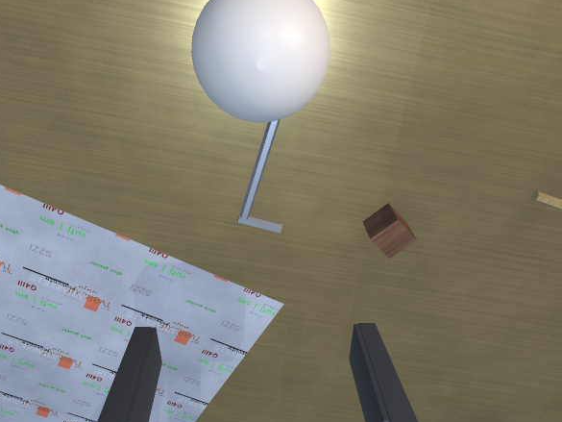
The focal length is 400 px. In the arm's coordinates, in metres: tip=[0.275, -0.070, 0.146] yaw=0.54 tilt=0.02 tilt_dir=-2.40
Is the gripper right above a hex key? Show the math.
Hex key: at (256, 182)
Going straight down, the gripper lands at: (257, 195)
Offset right in the picture ≈ 0.000 m
Offset up in the picture ≈ 0.010 m
Picture right, in the arm's axes = (cos(yaw), sin(yaw)) = (cos(0.54), sin(0.54)) = (0.858, 0.514)
Picture up, in the arm's axes = (-sin(yaw), cos(yaw)) = (-0.514, 0.858)
Move = offset right · picture right + offset up · picture up = 0.000 · (0.858, 0.514) + 0.010 · (-0.514, 0.858) = (-0.005, 0.009) m
Target = tip + move = (0.275, -0.070) + (-0.005, 0.009) = (0.270, -0.061) m
Distance to move = √((-0.005)² + 0.009²) = 0.010 m
Lined up (within 0.02 m)? 0.010 < 0.02, so yes
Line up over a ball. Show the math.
Ball: at (260, 48)
Going straight down, the gripper lands at: (257, 195)
Offset right in the picture ≈ 0.003 m
Offset up in the picture ≈ 0.087 m
Picture right, in the arm's axes = (cos(yaw), sin(yaw)) = (cos(0.54), sin(0.54)) = (0.858, 0.514)
Picture up, in the arm's axes = (-sin(yaw), cos(yaw)) = (-0.514, 0.858)
Move = offset right · picture right + offset up · picture up = 0.003 · (0.858, 0.514) + 0.087 · (-0.514, 0.858) = (-0.042, 0.076) m
Target = tip + move = (0.275, -0.070) + (-0.042, 0.076) = (0.233, 0.006) m
Distance to move = √((-0.042)² + 0.076²) = 0.087 m
Lined up before moving (within 0.02 m)? 0.087 ≥ 0.02, so no
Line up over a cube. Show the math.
Cube: at (389, 231)
Going straight down, the gripper lands at: (257, 195)
Offset right in the picture ≈ 0.071 m
Offset up in the picture ≈ -0.012 m
Picture right, in the arm's axes = (cos(yaw), sin(yaw)) = (cos(0.54), sin(0.54)) = (0.858, 0.514)
Picture up, in the arm's axes = (-sin(yaw), cos(yaw)) = (-0.514, 0.858)
Move = offset right · picture right + offset up · picture up = 0.071 · (0.858, 0.514) + (-0.012) · (-0.514, 0.858) = (0.067, 0.026) m
Target = tip + move = (0.275, -0.070) + (0.067, 0.026) = (0.342, -0.044) m
Distance to move = √(0.067² + 0.026²) = 0.072 m
Lined up before moving (within 0.02 m)? 0.072 ≥ 0.02, so no
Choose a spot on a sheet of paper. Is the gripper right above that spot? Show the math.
Sheet of paper: at (76, 315)
Going straight down, the gripper lands at: (257, 195)
Offset right in the picture ≈ -0.123 m
Offset up in the picture ≈ -0.091 m
Picture right, in the arm's axes = (cos(yaw), sin(yaw)) = (cos(0.54), sin(0.54)) = (0.858, 0.514)
Picture up, in the arm's axes = (-sin(yaw), cos(yaw)) = (-0.514, 0.858)
Move = offset right · picture right + offset up · picture up = -0.123 · (0.858, 0.514) + (-0.091) · (-0.514, 0.858) = (-0.059, -0.141) m
Target = tip + move = (0.275, -0.070) + (-0.059, -0.141) = (0.216, -0.211) m
Distance to move = √((-0.059)² + (-0.141)²) = 0.153 m
Lined up (within 0.02 m)? 0.153 ≥ 0.02, so no
